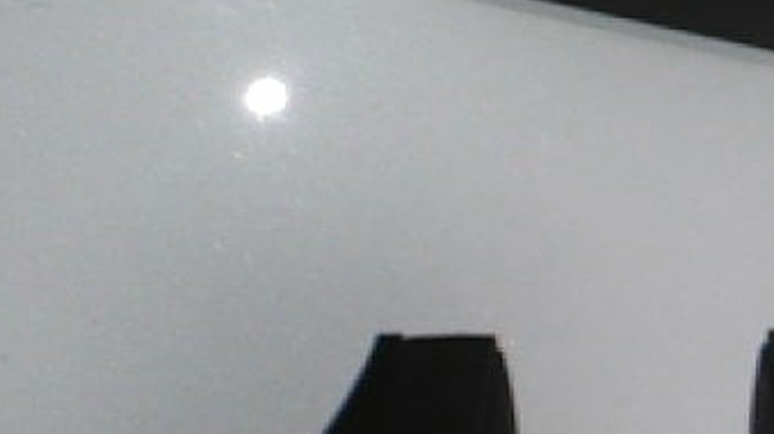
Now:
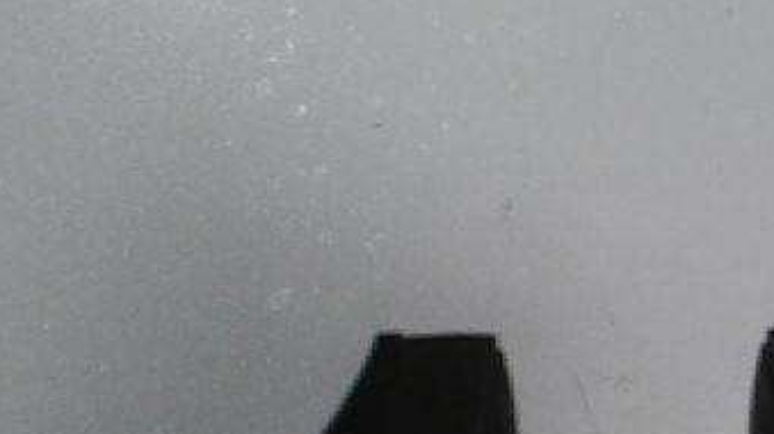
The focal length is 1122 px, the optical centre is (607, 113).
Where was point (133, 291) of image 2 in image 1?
out of view
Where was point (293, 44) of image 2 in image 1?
out of view
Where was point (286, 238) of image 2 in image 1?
out of view
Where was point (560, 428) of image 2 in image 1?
out of view
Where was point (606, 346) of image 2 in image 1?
out of view
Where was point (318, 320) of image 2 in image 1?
out of view
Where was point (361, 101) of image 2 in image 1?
out of view
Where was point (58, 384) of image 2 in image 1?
out of view
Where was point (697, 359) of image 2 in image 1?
out of view
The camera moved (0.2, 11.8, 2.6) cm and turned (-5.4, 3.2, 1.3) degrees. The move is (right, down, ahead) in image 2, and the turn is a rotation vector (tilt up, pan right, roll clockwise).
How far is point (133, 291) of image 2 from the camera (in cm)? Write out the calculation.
Same point in image 1: out of view, so can't triangulate
Depth ≈ 31.4 cm
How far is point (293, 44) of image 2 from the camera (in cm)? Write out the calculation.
Same point in image 1: out of view, so can't triangulate
Depth ≈ 35.2 cm
